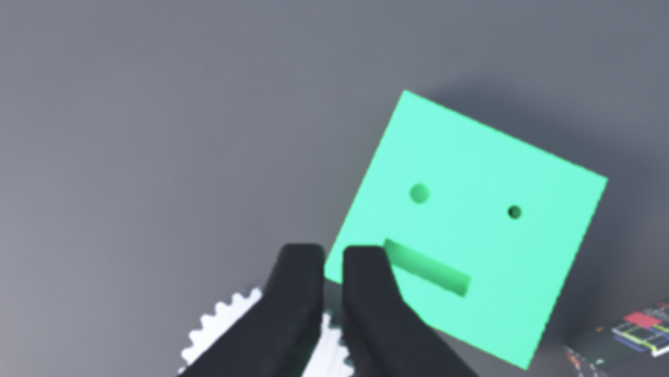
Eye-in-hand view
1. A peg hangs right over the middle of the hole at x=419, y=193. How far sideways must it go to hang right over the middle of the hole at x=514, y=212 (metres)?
0.027
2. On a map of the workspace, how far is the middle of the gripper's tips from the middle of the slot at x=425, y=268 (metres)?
0.021
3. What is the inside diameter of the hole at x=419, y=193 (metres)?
0.006
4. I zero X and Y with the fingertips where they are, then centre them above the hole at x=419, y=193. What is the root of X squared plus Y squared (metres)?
0.025
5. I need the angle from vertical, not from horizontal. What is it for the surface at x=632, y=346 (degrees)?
1
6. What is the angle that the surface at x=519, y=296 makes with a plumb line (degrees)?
90
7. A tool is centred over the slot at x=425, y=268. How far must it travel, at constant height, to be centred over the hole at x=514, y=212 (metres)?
0.029
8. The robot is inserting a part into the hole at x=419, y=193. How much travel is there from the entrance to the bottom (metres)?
0.003
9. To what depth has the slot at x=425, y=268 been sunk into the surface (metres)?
0.005
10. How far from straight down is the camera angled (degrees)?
5
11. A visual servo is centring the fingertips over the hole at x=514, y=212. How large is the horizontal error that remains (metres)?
0.047
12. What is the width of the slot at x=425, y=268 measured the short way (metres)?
0.006
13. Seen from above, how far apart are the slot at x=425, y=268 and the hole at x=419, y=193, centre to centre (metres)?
0.020
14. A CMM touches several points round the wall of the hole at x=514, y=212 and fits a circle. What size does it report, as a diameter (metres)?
0.004
